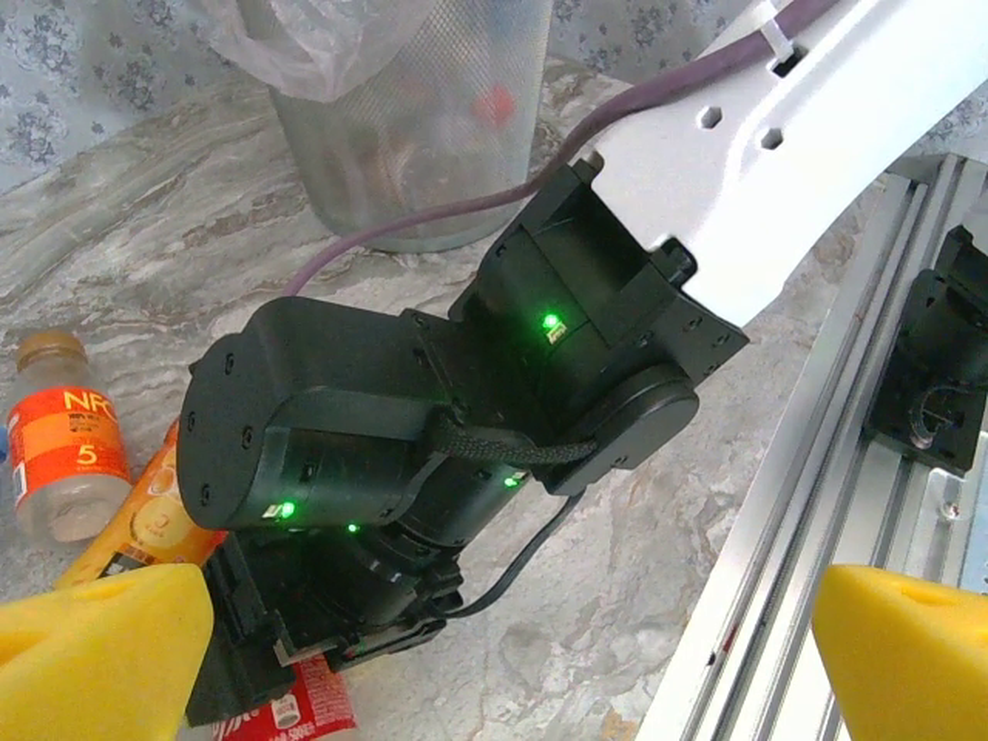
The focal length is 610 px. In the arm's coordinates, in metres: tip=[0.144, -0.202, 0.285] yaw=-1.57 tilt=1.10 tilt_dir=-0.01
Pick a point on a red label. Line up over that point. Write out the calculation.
Red label: at (314, 710)
Spot straight below the gripper: below the image
Offset right in the image ≈ -0.085 m
Offset up in the image ≈ 0.013 m
Image right, in the arm's axes = (cos(yaw), sin(yaw)) = (cos(-1.57), sin(-1.57)) = (0.001, -1.000)
Image up, in the arm's axes = (-sin(yaw), cos(yaw)) = (1.000, 0.001)
Move = offset right · image right + offset up · image up = -0.085 · (0.001, -1.000) + 0.013 · (1.000, 0.001) = (0.013, 0.085) m
Target = tip + move = (0.144, -0.202) + (0.013, 0.085) = (0.157, -0.117) m
Length of the move = √(0.013² + 0.085²) = 0.086 m
Already lined up (within 0.02 m)? 0.086 ≥ 0.02, so no
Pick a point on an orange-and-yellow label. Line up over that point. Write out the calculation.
Orange-and-yellow label: at (64, 431)
Spot straight below the gripper: below the image
Offset right in the image ≈ -0.260 m
Offset up in the image ≈ 0.155 m
Image right, in the arm's axes = (cos(yaw), sin(yaw)) = (cos(-1.57), sin(-1.57)) = (0.001, -1.000)
Image up, in the arm's axes = (-sin(yaw), cos(yaw)) = (1.000, 0.001)
Move = offset right · image right + offset up · image up = -0.260 · (0.001, -1.000) + 0.155 · (1.000, 0.001) = (0.155, 0.260) m
Target = tip + move = (0.144, -0.202) + (0.155, 0.260) = (0.299, 0.058) m
Length of the move = √(0.155² + 0.260²) = 0.303 m
Already lined up (within 0.02 m)? 0.303 ≥ 0.02, so no
